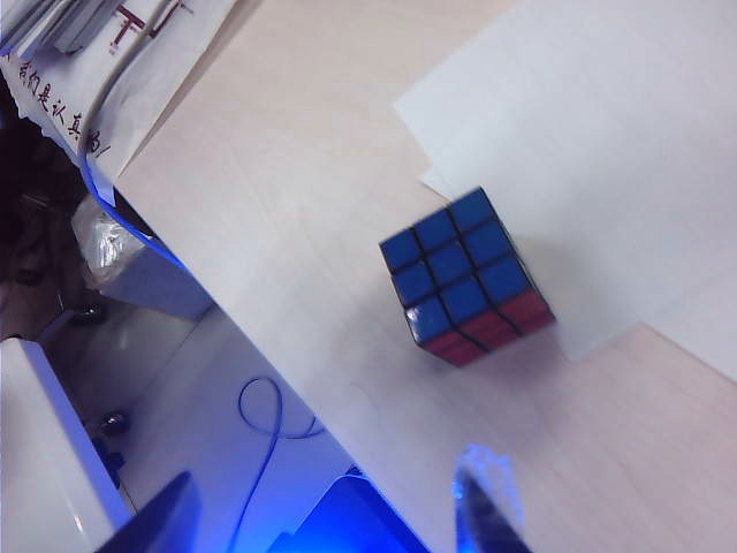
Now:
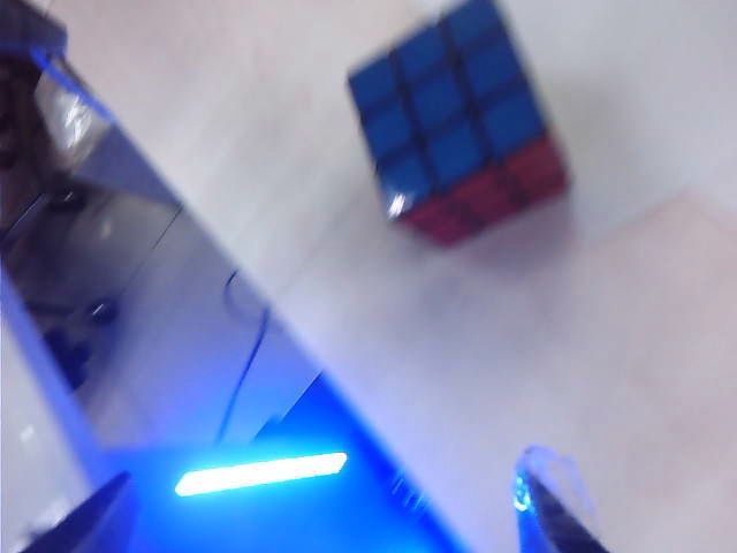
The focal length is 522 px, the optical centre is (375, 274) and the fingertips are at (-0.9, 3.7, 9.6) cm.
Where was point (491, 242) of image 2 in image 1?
[493, 363]
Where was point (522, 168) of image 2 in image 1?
[514, 309]
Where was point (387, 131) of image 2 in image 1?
[411, 283]
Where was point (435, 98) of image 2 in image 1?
[446, 263]
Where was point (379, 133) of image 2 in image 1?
[405, 284]
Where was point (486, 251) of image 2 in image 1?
[490, 370]
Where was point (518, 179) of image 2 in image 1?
[512, 317]
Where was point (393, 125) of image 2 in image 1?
[415, 278]
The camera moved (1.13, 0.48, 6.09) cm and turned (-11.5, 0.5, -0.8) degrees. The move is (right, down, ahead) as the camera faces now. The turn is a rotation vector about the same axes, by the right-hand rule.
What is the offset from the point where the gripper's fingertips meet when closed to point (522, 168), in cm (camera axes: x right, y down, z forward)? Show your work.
Same point in image 1: (514, 309)
Lens distortion: small
Corrected for the turn = (514, 309) rotated by (11.5, -0.5, 0.8) degrees = (510, 206)
Shift in y = 206 - 168 = 38 px
Pixels from centre = 206 - 274 = -68 px
Depth = (focal length · move down - pixels from centre · move ahead) / shift = (522 · 0.48 - (-68) · 6.09) / 38 = (250.56 - (-414.12)) / 38 = 664.68 / 38 = 17.5 cm
Right of the camera = (x - centre x) · depth / focal length = (522 - 375) · 17.5 / 522 = 4.9 cm
Down from the camera = (y - centre y) · depth / focal length = (168 - 274) · 17.5 / 522 = -3.6 cm
From the fingertips = (right, down, depth) - fingertips = (4.9, -3.6, 17.5) - (-0.9, 3.7, 9.6) = (5.8, -7.3, 7.9) cm
Between the fingers? no
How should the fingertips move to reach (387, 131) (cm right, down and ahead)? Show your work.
Same point in image 1: (411, 283)
Lens distortion: small
Corrected for the turn = (411, 283) rotated by (11.5, -0.5, 0.8) degrees = (408, 178)
Shift in y = 178 - 131 = 47 px
Pixels from centre = 178 - 274 = -96 px
Depth = (focal length · move down - pixels from centre · move ahead) / shift = (522 · 0.48 - (-96) · 6.09) / 47 = (250.56 - (-584.64)) / 47 = 835.2 / 47 = 17.8 cm
Right of the camera = (x - centre x) · depth / focal length = (387 - 375) · 17.8 / 522 = 0.4 cm
Down from the camera = (y - centre y) · depth / focal length = (131 - 274) · 17.8 / 522 = -4.9 cm
From the fingertips = (right, down, depth) - fingertips = (0.4, -4.9, 17.8) - (-0.9, 3.7, 9.6) = (1.3, -8.6, 8.2) cm
Between the fingers? no
